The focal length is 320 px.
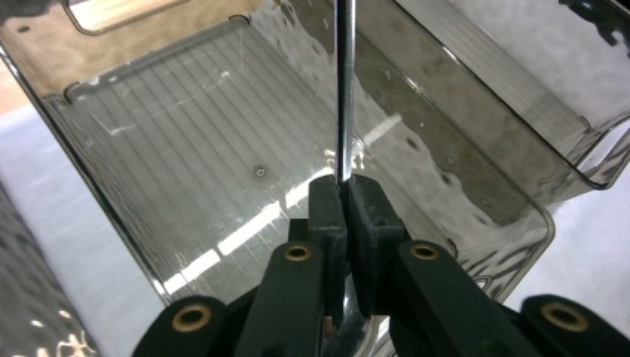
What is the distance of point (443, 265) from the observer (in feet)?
0.217

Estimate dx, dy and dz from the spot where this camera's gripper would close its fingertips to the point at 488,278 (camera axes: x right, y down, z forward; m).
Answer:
(0.073, 0.040, 0.040)

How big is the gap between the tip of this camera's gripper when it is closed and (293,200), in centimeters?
10.3

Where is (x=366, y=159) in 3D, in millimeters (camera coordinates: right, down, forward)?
(37, -14, 233)

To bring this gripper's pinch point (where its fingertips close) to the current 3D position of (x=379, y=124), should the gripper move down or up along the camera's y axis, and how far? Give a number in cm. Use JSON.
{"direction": "up", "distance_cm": 4.3}

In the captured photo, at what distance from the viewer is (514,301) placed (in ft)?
0.693

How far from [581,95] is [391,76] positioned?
213 millimetres

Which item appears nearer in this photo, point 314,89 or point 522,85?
point 314,89

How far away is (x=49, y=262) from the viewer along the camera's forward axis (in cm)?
17.9

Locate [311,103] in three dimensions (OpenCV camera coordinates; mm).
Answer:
(-3, -57, 245)

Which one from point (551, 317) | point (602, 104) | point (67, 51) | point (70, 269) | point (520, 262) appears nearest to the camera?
point (551, 317)

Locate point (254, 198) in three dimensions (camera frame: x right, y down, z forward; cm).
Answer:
(-3.9, 1.3, 20.9)

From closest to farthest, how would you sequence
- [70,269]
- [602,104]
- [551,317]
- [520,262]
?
[551,317]
[520,262]
[70,269]
[602,104]

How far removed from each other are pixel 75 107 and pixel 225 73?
0.102m

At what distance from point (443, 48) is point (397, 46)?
0.032 meters

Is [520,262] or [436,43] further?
[436,43]

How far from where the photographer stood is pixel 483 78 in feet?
0.942

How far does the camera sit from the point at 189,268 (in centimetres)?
18.6

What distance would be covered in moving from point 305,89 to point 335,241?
19.2 centimetres

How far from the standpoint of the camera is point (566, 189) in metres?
0.176

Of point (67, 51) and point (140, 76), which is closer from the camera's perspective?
point (67, 51)

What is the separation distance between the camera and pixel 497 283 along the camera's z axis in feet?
0.469

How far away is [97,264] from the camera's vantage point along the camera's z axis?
0.182 m

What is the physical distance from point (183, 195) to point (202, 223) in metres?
0.022

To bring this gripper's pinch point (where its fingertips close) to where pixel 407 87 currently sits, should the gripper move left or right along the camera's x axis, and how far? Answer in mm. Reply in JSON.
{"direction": "right", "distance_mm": 41}

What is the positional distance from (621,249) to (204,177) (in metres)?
0.308

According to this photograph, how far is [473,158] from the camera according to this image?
16.5cm
